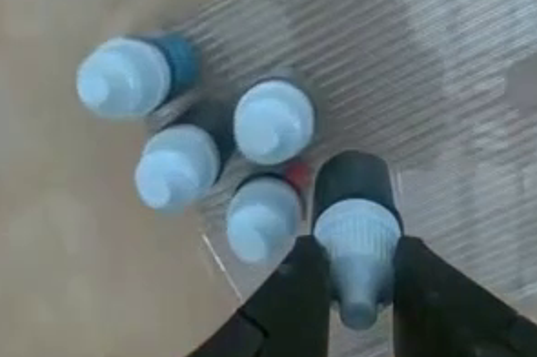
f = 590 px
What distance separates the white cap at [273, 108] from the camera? It's 12.4 cm away.
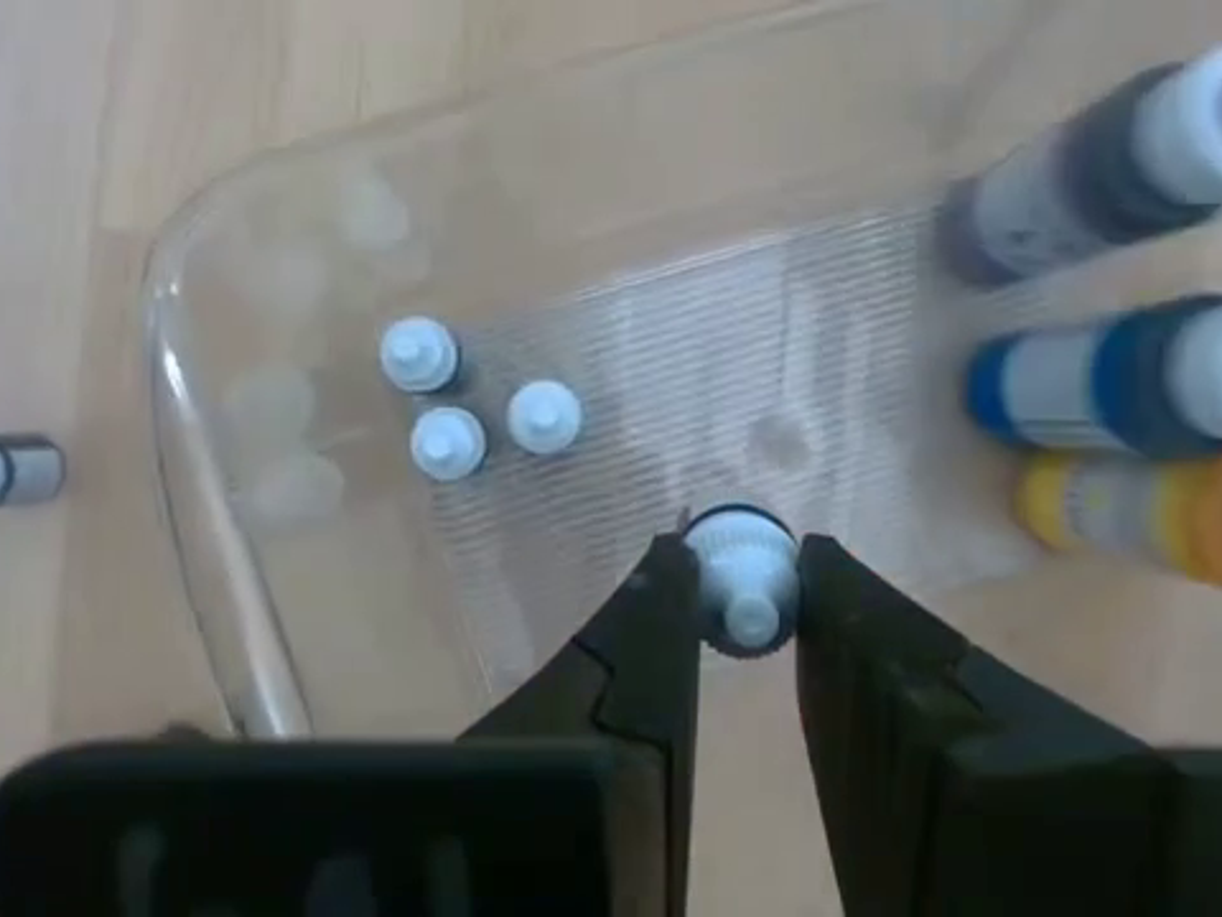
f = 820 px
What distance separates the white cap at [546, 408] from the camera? It's 19.6 cm away.
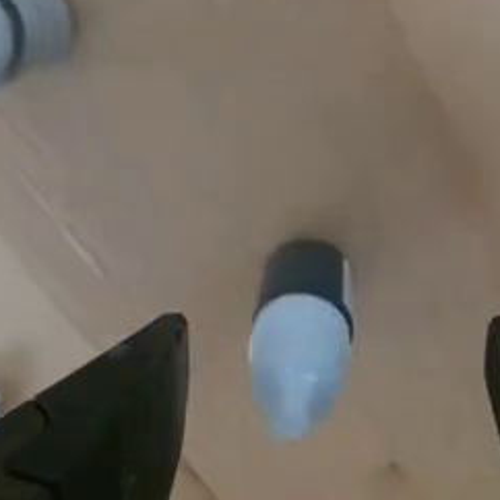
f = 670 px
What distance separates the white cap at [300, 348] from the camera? It's 10.5 cm away.
